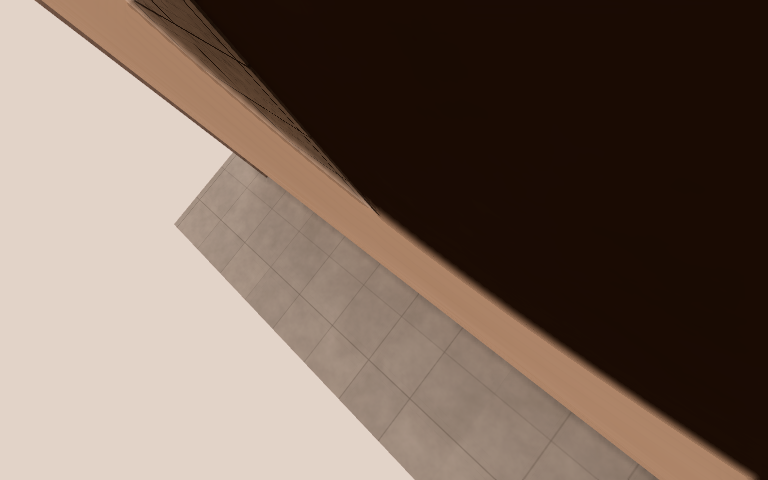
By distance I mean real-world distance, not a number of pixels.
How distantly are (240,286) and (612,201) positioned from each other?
3.150 m

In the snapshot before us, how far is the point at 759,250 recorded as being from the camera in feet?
0.650

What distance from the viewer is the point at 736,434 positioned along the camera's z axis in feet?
1.892

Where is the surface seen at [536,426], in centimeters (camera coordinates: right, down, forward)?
(89.3, 109.2, 213.1)

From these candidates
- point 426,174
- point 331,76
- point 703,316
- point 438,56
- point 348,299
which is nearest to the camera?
point 438,56

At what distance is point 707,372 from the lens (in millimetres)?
420

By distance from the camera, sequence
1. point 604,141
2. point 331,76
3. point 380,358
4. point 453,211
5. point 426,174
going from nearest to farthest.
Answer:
point 604,141
point 331,76
point 426,174
point 453,211
point 380,358

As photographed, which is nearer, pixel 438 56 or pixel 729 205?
pixel 729 205

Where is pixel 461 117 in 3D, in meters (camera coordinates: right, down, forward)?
(0.062, -0.098, 0.291)

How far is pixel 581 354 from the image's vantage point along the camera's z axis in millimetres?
932

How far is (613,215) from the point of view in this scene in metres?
0.266

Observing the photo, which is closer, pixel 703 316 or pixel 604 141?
pixel 604 141

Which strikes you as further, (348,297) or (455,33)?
(348,297)

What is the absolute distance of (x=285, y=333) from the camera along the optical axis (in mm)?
2802

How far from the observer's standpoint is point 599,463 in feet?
6.536

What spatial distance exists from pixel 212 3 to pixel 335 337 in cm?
243.0

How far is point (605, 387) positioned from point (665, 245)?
0.300 meters

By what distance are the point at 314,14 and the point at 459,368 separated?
7.708ft

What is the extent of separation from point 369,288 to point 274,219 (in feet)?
3.612

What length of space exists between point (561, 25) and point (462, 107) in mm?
118

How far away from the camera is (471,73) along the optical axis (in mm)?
233

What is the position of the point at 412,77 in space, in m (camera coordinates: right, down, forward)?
(0.023, -0.129, 0.288)

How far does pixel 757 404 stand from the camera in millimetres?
401
